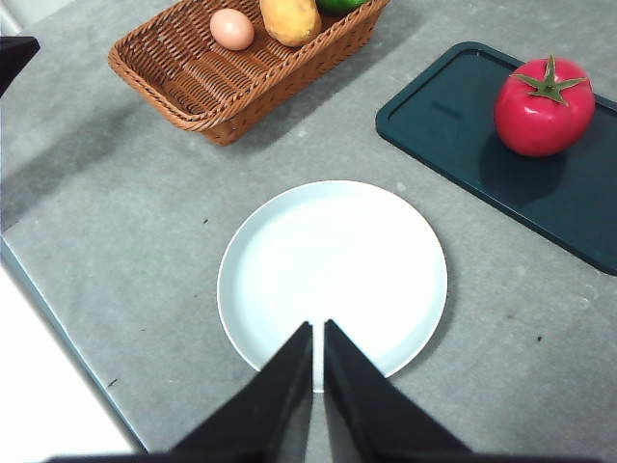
Estimate how far from the lens the tray at (453, 115) is.
The tray at (453, 115) sits about 43.7 cm away.
Less than 25 cm from the camera: is that where the plate at (333, 276) is?
no
Length of the straight line joining the plate at (333, 276) and the surface at (265, 262)?
Close to 6.1 cm.
How far away does the surface at (6, 267) sit from the point where this was shot?
It's 43.1 cm away.
please estimate depth for the surface at (57, 298)
Looks like 40.1 cm.
Need depth of the surface at (265, 262) from the camera.
38.1 cm, roughly.
What distance is there between the surface at (202, 24) and the tray at (453, 115)?
Roughly 31.6 cm in a straight line.
